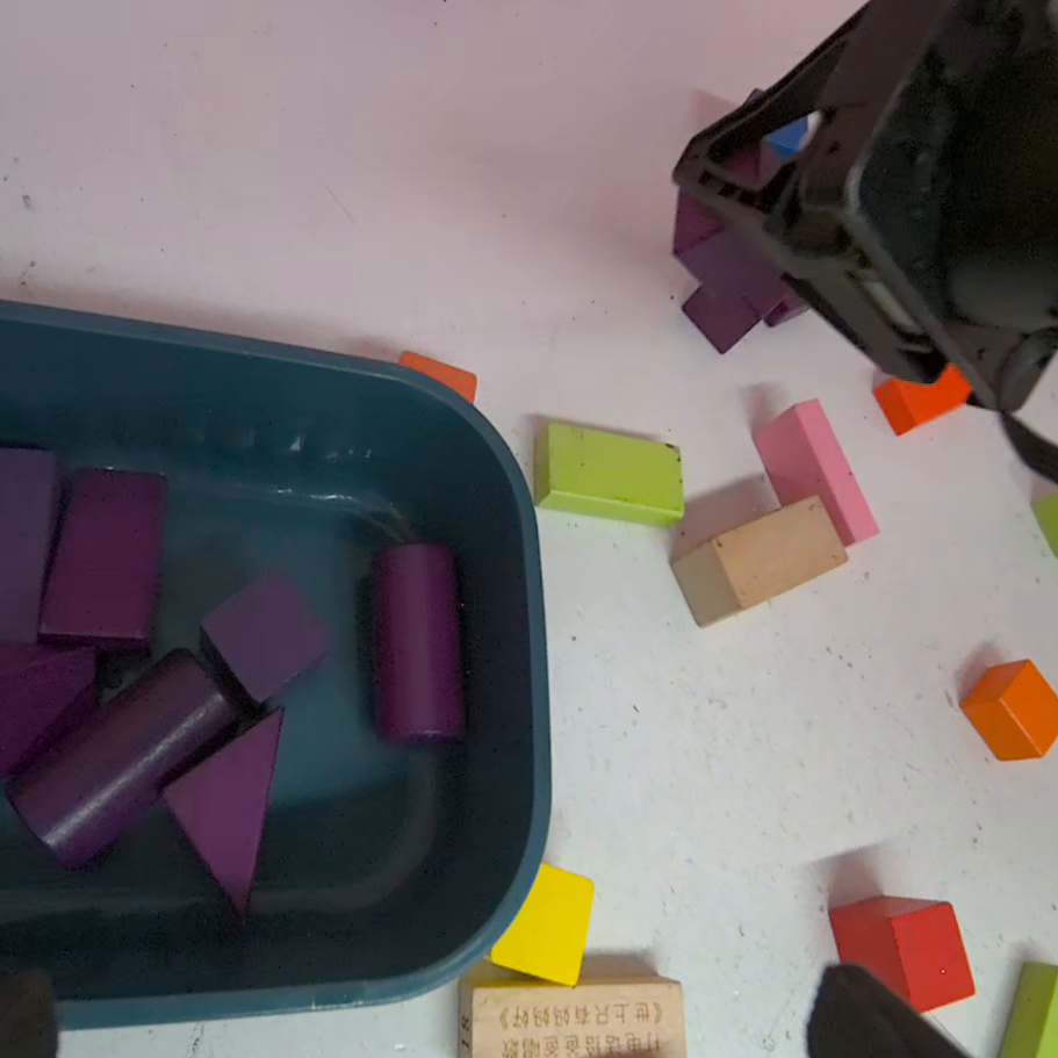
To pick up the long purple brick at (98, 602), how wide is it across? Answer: 3.1 centimetres.
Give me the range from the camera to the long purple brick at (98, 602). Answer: 23.3 centimetres.
